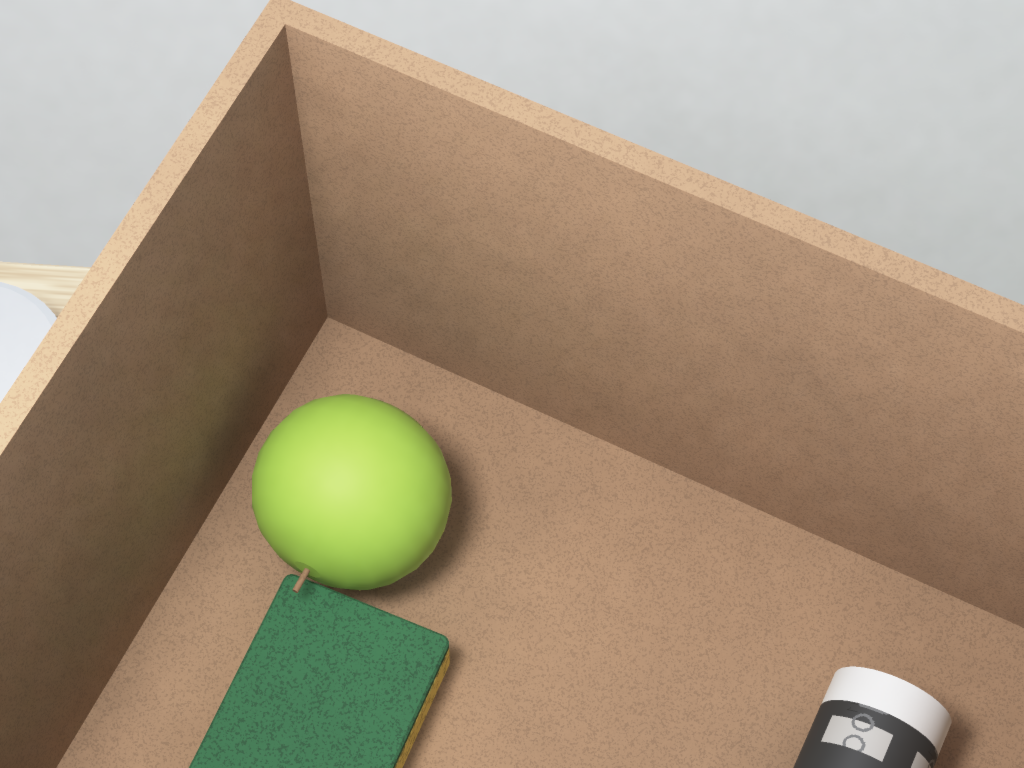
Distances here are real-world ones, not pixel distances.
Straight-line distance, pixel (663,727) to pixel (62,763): 24.1 cm.
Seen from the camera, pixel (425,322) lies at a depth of 86.7 cm.
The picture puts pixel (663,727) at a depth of 82.8 cm.
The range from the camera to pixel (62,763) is 81.9 cm.
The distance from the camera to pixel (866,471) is 79.6 cm.
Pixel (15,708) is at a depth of 74.7 cm.
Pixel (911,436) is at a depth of 75.6 cm.
